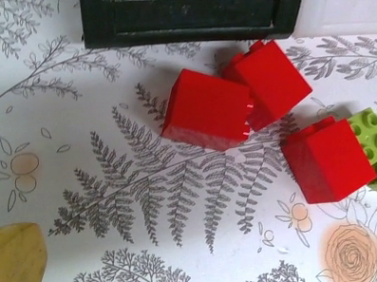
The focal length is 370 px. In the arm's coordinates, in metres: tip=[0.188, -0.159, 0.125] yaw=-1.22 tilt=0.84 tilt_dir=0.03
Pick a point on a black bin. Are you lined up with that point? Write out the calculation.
Black bin: at (189, 17)
Spot straight below the gripper: (156, 234)
Offset right in the picture ≈ 0.006 m
Offset up in the picture ≈ 0.111 m
Picture right, in the arm's axes = (cos(yaw), sin(yaw)) = (cos(-1.22), sin(-1.22)) = (0.344, -0.939)
Picture up, in the arm's axes = (-sin(yaw), cos(yaw)) = (0.939, 0.344)
Move = offset right × picture right + offset up × picture up = 0.006 × (0.344, -0.939) + 0.111 × (0.939, 0.344) = (0.106, 0.033) m
Target = tip + move = (0.188, -0.159) + (0.106, 0.033) = (0.294, -0.126) m
Length of the move = √(0.106² + 0.033²) = 0.111 m
Lined up (within 0.02 m)? 0.111 ≥ 0.02, so no
